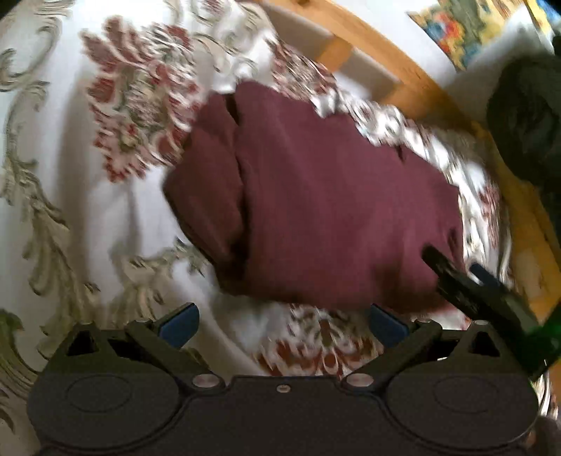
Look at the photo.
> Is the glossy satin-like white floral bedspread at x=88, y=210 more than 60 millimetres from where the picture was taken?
yes
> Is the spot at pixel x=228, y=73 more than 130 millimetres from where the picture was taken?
yes
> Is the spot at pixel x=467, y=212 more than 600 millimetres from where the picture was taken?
no
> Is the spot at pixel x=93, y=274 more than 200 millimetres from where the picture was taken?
no
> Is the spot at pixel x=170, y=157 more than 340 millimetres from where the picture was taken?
no
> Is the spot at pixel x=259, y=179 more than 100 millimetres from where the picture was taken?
yes
